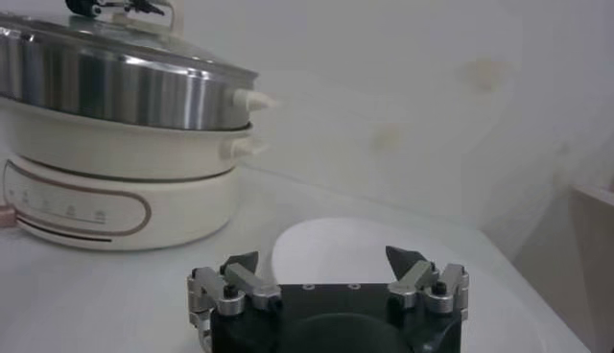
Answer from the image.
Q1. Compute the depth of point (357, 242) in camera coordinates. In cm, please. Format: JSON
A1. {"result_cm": 48.8}

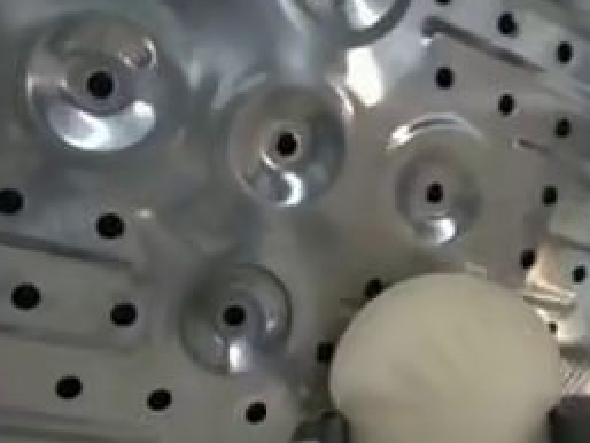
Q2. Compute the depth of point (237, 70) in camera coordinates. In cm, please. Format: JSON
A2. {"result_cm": 21.1}

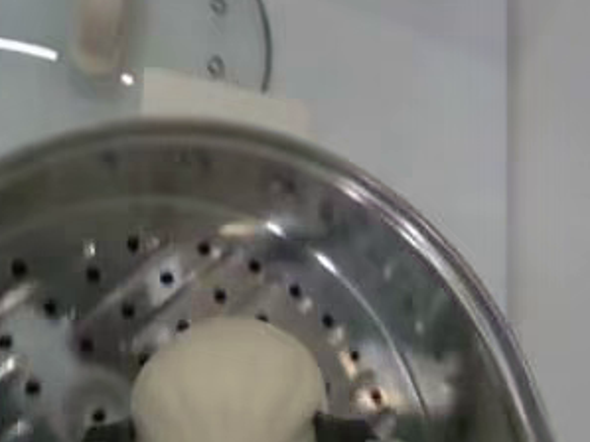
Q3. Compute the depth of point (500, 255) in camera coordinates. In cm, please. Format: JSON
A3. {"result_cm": 59.5}

